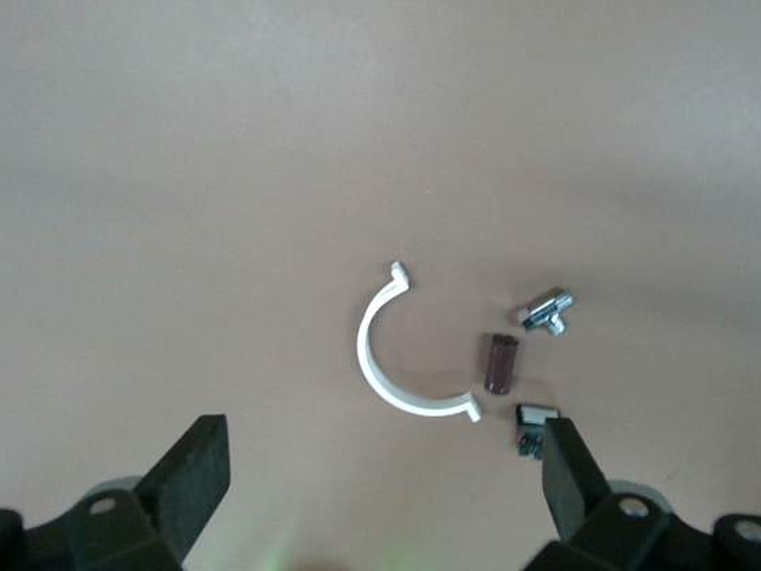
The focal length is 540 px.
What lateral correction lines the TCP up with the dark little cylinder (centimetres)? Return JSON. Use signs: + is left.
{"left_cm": -9.9}
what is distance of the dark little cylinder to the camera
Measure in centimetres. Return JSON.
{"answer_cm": 57.6}
